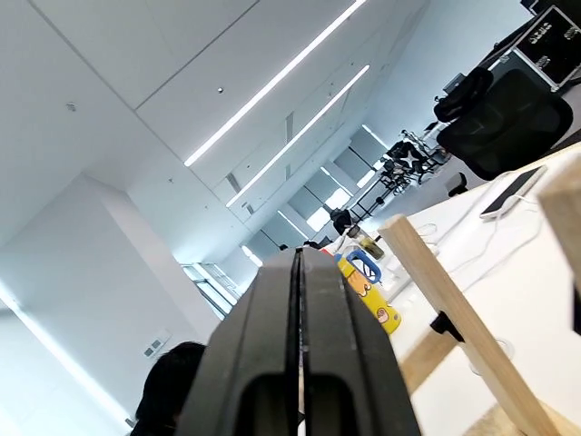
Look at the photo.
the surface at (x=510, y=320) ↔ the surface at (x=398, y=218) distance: 12.1 in
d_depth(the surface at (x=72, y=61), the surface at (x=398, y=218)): 63.8 in
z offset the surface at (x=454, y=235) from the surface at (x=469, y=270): 6.8 in
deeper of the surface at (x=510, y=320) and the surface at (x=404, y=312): the surface at (x=404, y=312)
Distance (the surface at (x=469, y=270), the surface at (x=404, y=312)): 6.3 in
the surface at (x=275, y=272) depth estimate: 3.0 in
